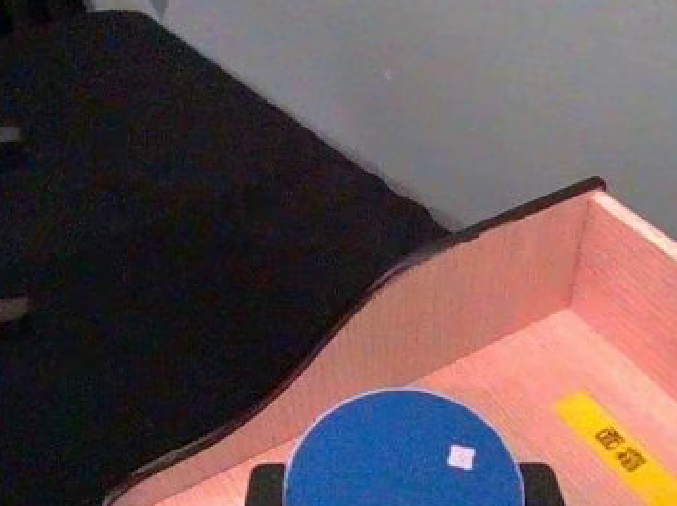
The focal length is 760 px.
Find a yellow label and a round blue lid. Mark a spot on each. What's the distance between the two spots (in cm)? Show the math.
Yellow label: pixel (622, 451), depth ≈ 24.0 cm
Round blue lid: pixel (405, 501), depth ≈ 14.6 cm
Offset in the image plane ≈ 7.5 cm
Depth offset = 24.0 - 14.6 = 9.4 cm
Total distance = √(offset in the image plane² + depth offset²) = √(7.5² + 9.4²) = 12.0 cm
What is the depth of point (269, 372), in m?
0.381
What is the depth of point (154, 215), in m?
0.484
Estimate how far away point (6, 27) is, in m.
0.849
